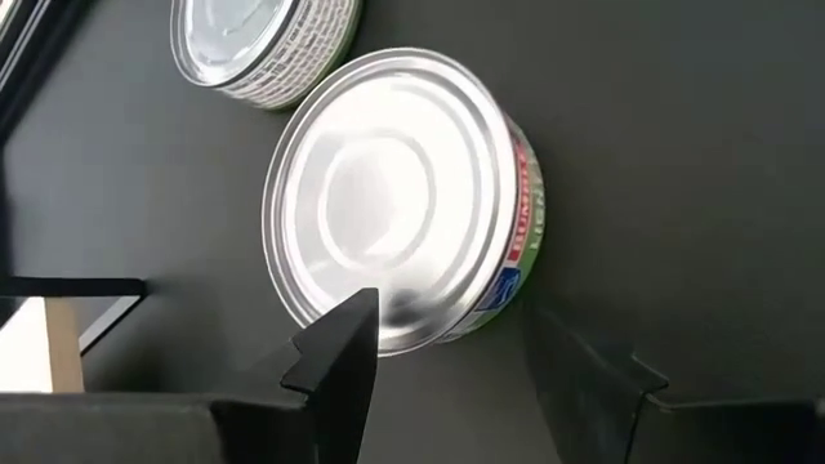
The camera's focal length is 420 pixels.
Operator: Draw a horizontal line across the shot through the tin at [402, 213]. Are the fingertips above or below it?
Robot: below
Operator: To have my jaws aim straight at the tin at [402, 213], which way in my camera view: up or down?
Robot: up
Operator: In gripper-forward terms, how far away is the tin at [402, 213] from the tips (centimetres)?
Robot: 0.9
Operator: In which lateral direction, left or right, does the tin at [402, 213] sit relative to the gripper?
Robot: left
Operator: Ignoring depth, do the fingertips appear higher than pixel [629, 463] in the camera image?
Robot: yes
